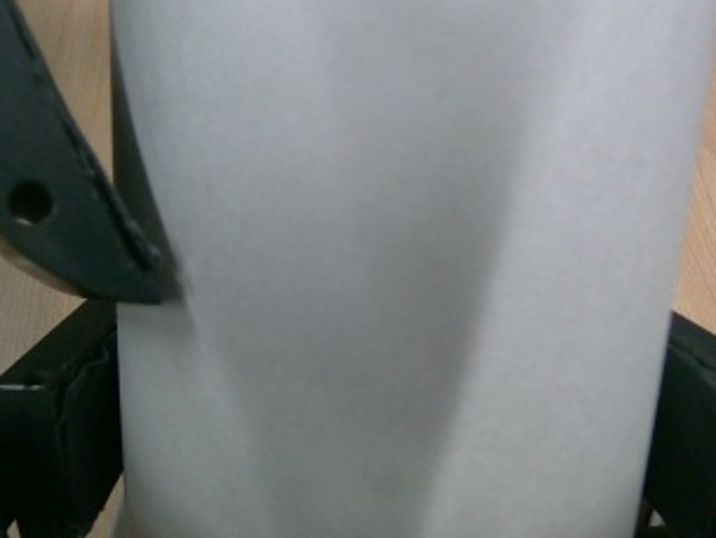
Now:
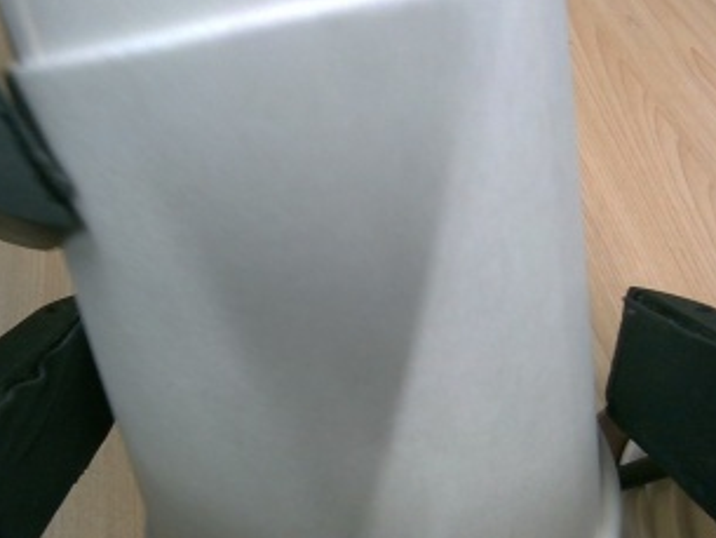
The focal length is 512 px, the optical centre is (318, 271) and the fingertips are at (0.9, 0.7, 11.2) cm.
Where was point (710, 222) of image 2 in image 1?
out of view
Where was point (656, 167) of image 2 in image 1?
[695, 198]
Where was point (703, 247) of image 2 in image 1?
out of view
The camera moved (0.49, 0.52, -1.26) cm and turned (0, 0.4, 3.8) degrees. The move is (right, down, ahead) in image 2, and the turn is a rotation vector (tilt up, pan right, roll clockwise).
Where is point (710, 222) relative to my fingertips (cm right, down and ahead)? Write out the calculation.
Same point in image 1: out of view, so can't triangulate
Estimated depth ~ 23.7 cm
Right of the camera ~ 18.3 cm
Down from the camera ~ -2.3 cm
Offset = (right, down, depth) - fingertips = (18.3, -2.3, 23.7) - (0.9, 0.7, 11.2) = (17.4, -3.0, 12.5) cm
Would closing now pinch that exact spot? no
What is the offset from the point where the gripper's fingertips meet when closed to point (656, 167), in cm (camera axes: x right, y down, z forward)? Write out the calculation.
Same point in image 1: (695, 198)
Lens distortion: small
Corrected for the turn = (695, 198) rotated by (0, -0.4, -3.8) degrees = (684, 174)
Shift in x = 684 - 656 = 28 px
Pixels from centre = 684 - 318 = 366 px
Depth = (focal length * move right - pixels from centre * move ahead) / shift = (512 * 0.49 - 366 * (-1.26)) / 28 = (250.88 - (-461.16)) / 28 = 712.04 / 28 = 25.4 cm
Right of the camera = (x - centre x) * depth / focal length = (656 - 318) * 25.4 / 512 = 16.8 cm
Down from the camera = (y - centre y) * depth / focal length = (167 - 271) * 25.4 / 512 = -5.2 cm
Offset = (right, down, depth) - fingertips = (16.8, -5.2, 25.4) - (0.9, 0.7, 11.2) = (15.9, -5.9, 14.2) cm
Would closing now pinch that exact spot? no
